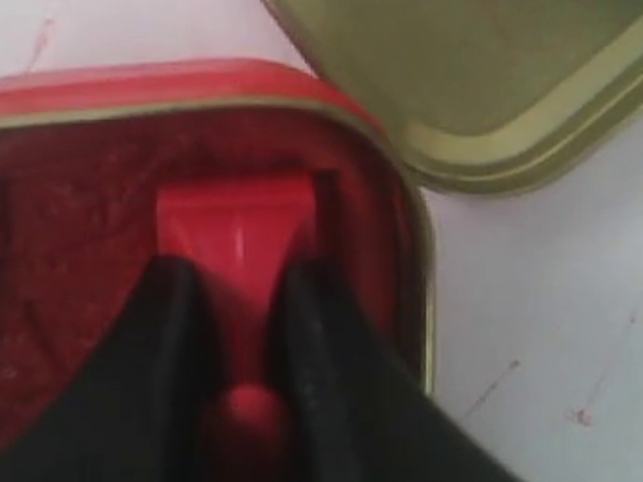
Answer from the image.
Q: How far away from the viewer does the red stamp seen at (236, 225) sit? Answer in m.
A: 0.113 m.
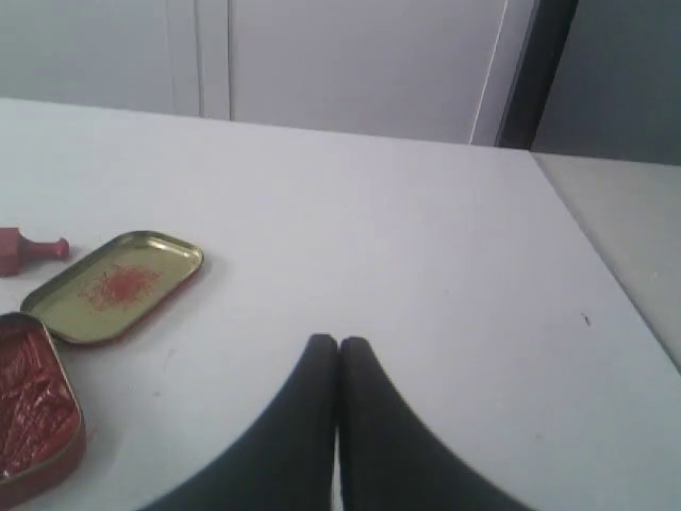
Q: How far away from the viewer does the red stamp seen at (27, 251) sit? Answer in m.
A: 0.423 m.
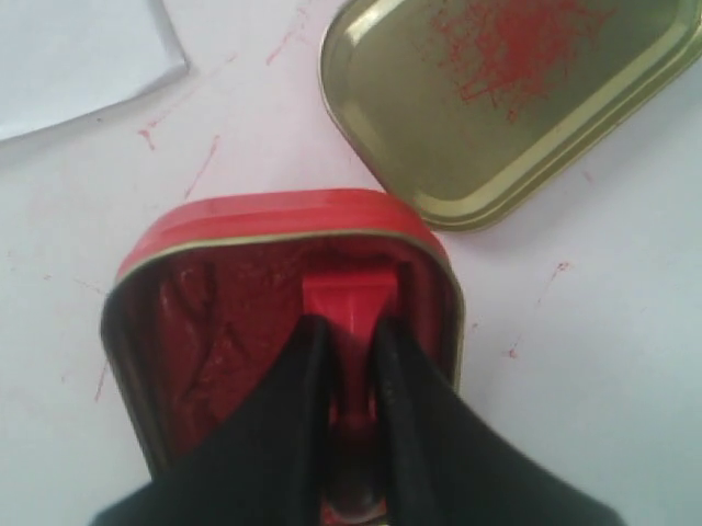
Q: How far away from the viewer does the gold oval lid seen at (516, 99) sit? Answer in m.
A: 0.185 m.
